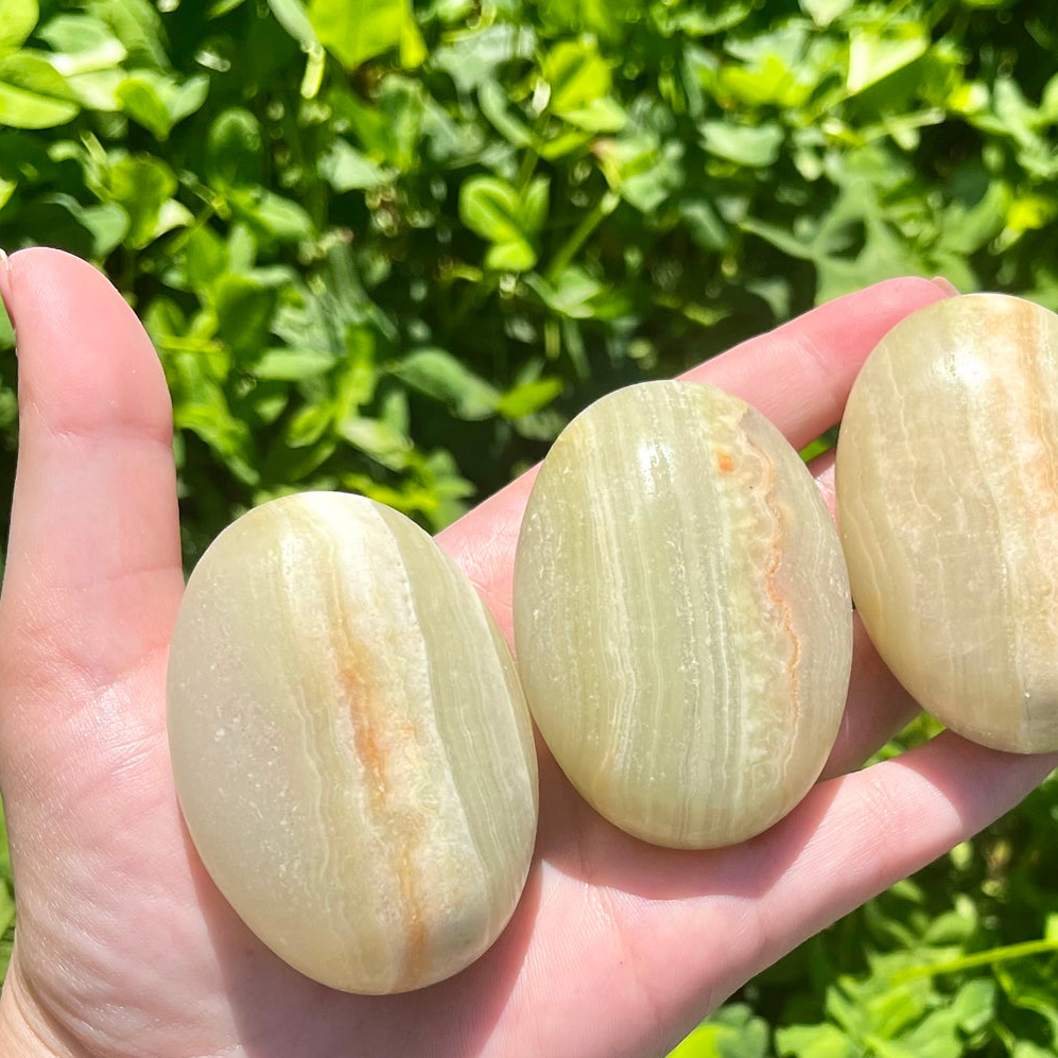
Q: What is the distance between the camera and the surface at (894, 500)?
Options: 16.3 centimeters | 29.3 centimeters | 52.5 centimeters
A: 29.3 centimeters
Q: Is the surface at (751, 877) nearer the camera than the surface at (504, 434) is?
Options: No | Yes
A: Yes
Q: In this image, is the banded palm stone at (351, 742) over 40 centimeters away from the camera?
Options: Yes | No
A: No
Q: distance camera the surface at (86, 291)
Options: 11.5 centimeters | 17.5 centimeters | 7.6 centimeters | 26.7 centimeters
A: 26.7 centimeters
